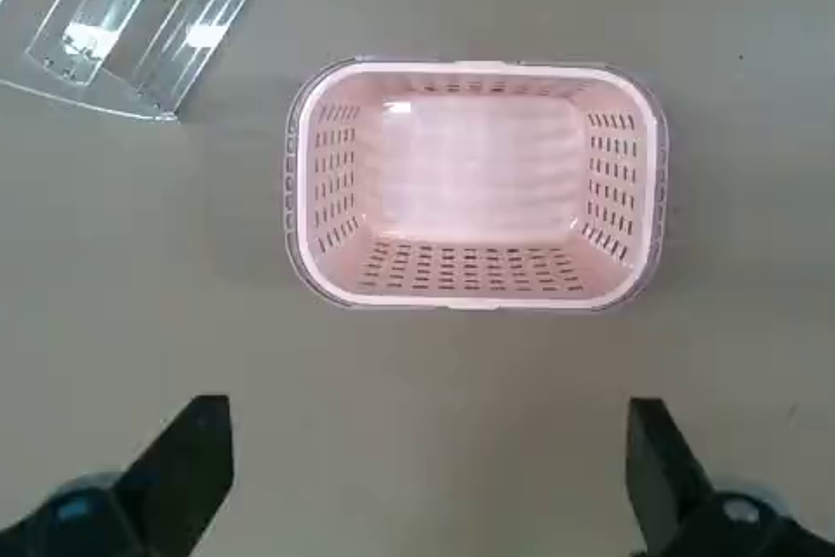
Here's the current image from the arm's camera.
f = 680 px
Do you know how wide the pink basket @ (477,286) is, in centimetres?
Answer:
19.8
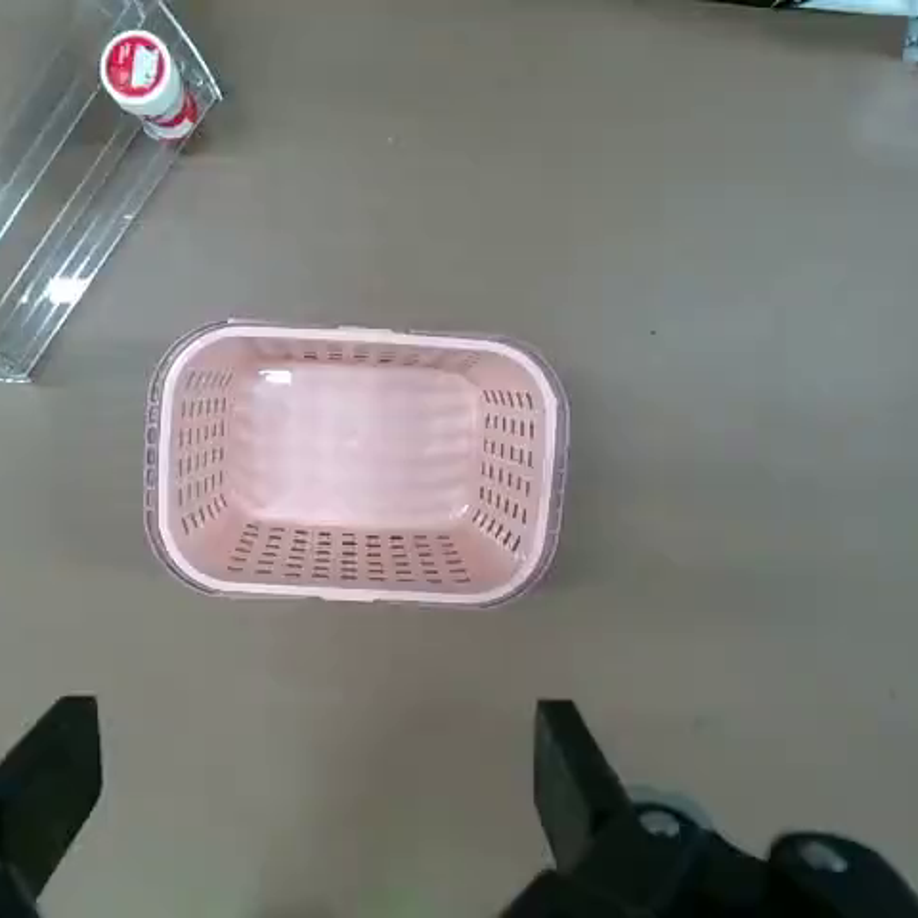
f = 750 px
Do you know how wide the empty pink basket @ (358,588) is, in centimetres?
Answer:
19.8
